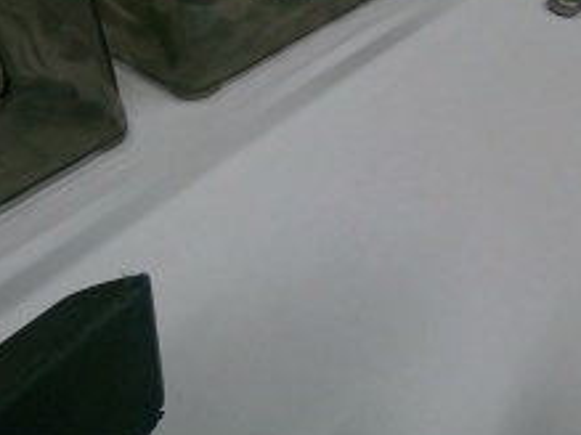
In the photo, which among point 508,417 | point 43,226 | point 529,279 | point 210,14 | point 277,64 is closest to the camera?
point 508,417

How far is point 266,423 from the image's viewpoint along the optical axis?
0.139m

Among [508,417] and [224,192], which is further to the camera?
[224,192]

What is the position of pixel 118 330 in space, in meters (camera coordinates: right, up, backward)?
(-0.022, -0.015, -0.079)

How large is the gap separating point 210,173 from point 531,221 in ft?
0.354

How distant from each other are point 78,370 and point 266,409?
0.255ft

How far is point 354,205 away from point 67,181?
0.092 metres

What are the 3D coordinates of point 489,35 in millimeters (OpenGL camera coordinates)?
(93, 85, -263)

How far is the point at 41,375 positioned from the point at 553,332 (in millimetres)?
133

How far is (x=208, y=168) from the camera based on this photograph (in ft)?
0.664

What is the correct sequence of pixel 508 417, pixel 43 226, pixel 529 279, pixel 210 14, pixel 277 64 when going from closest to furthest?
pixel 508 417, pixel 529 279, pixel 43 226, pixel 210 14, pixel 277 64

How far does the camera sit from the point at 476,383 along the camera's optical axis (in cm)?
14.3

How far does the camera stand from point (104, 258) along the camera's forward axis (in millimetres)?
176

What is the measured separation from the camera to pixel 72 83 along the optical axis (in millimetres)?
188

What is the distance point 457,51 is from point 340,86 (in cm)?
6.1

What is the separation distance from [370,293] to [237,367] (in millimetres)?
43

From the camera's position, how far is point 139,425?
84mm

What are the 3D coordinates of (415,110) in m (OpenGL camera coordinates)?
(0.049, 0.042, -0.224)

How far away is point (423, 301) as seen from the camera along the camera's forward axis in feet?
0.530

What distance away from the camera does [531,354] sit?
148 millimetres

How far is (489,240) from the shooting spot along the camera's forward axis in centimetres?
17.6

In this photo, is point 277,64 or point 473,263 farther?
point 277,64

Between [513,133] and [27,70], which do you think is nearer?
[27,70]
